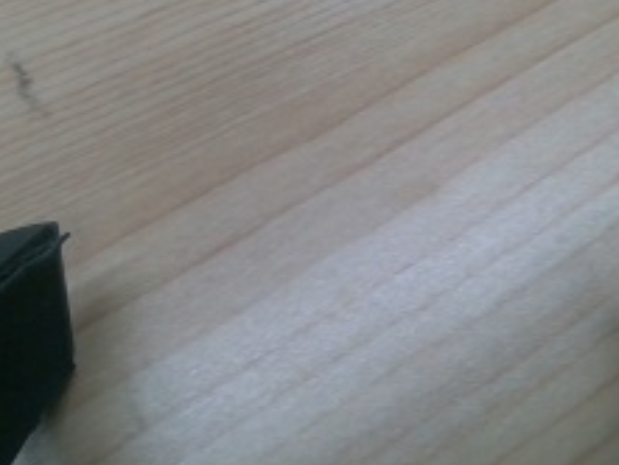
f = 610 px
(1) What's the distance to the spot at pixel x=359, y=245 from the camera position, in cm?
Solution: Around 10.6 centimeters.
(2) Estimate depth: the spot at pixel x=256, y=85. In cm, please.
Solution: Around 11.9 centimeters.
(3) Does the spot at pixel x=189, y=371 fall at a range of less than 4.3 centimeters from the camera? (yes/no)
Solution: No.
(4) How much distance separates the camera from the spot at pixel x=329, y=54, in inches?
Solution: Around 4.8 inches.
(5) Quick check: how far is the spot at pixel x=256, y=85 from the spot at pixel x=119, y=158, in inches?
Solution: Around 1.2 inches.
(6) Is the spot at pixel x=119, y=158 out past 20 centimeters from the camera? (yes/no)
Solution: No.
